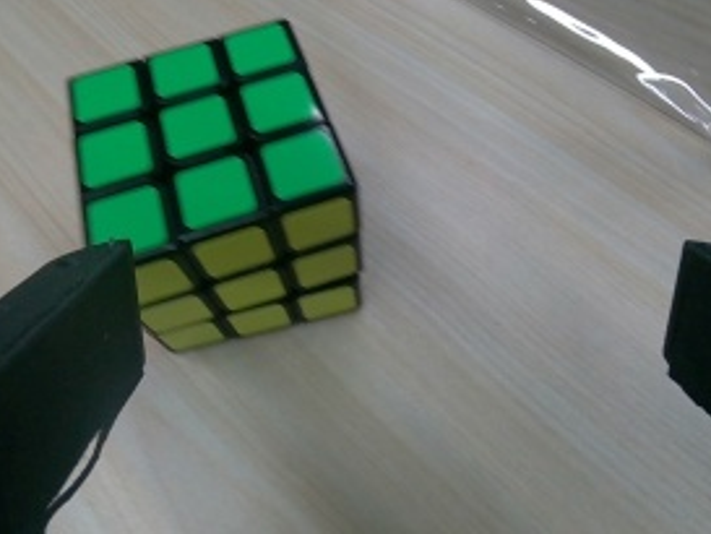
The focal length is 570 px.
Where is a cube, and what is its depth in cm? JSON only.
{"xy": [217, 183], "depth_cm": 11.7}
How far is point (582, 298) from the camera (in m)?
0.159
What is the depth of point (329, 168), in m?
0.117
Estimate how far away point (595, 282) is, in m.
0.161
